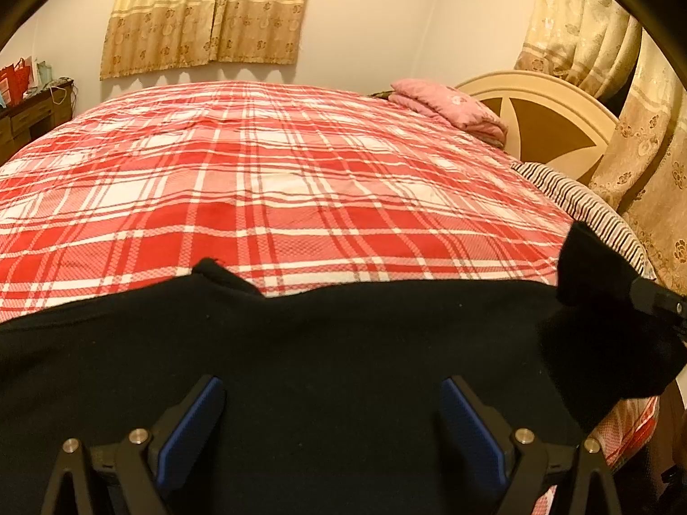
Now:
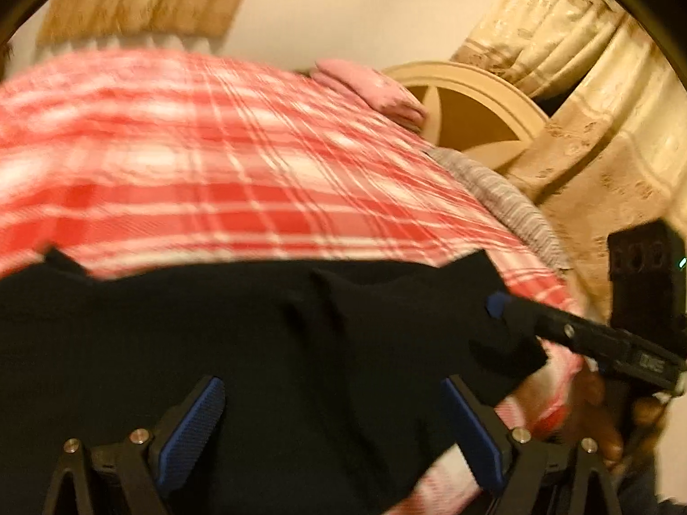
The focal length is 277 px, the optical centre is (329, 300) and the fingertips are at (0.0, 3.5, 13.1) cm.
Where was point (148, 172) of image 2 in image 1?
[285, 197]
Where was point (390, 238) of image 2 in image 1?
[511, 259]
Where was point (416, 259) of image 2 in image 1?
[534, 278]
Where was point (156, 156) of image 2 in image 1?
[286, 181]
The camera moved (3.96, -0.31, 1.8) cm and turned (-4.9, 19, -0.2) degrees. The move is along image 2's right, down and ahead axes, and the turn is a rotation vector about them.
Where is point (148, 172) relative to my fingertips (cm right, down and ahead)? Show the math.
In image 1: (285, 197)
Lens distortion: too large to triangulate
Depth ~ 17.6 cm
Right of the camera ~ -15.0 cm
Down from the camera ~ -10.6 cm
Offset = (right, down, depth) - fingertips = (-15.0, -10.6, 17.6) - (0.0, 3.5, 13.1) = (-15.0, -14.1, 4.5) cm
Would the fingertips close on that exact spot? no
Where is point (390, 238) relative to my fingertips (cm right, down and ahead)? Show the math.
In image 1: (511, 259)
Lens distortion: too large to triangulate
Depth ~ 27.1 cm
Right of the camera ~ 6.2 cm
Down from the camera ~ -6.2 cm
Offset = (right, down, depth) - fingertips = (6.2, -6.2, 27.1) - (0.0, 3.5, 13.1) = (6.2, -9.7, 14.0) cm
Would the fingertips close on that exact spot? no
